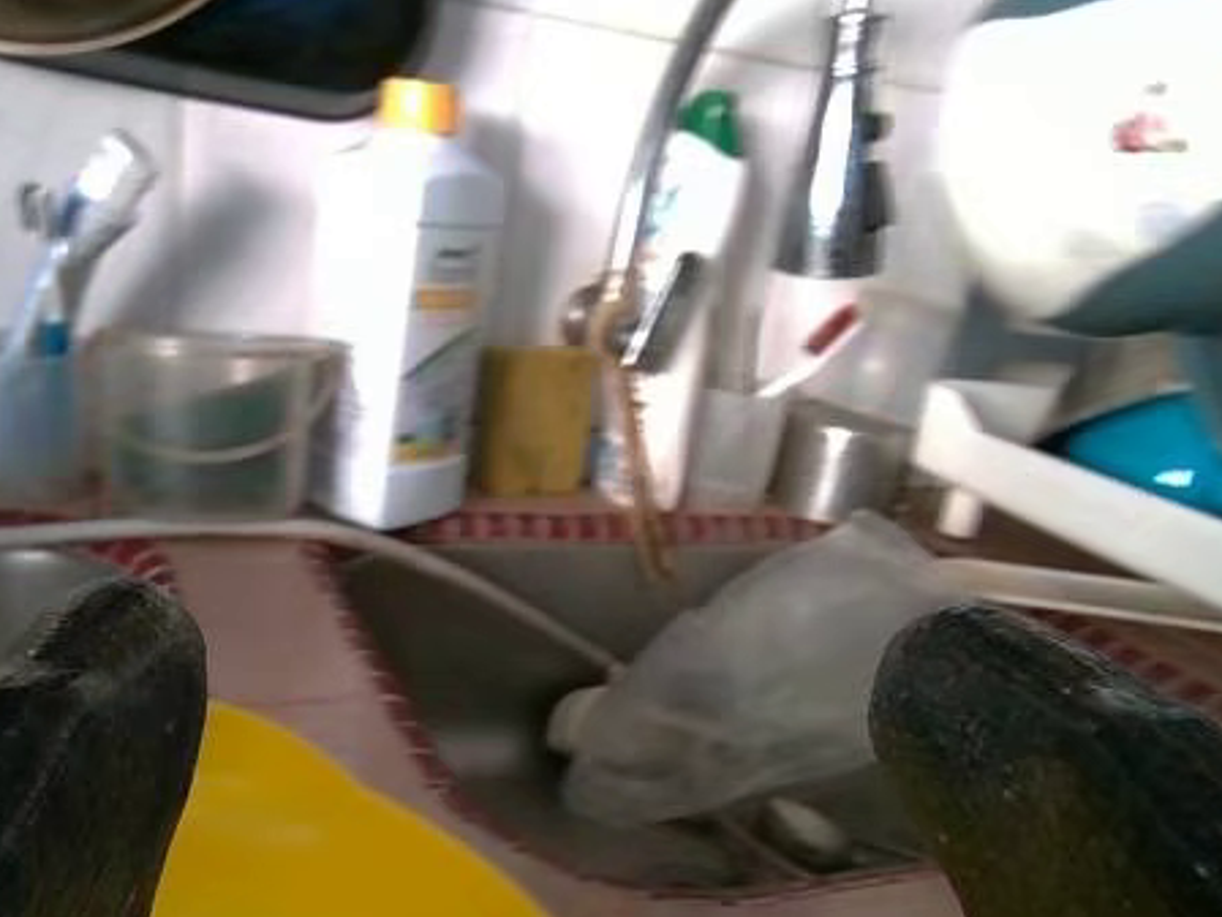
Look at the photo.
Prompt: Determine the physical width of the container at x=208, y=420. In mm, please. Leave out the unit.
Response: 105

Prompt: Where along the depth axis is the container at x=208, y=420, counting from the camera in mm? Leave out the unit.
Response: 520

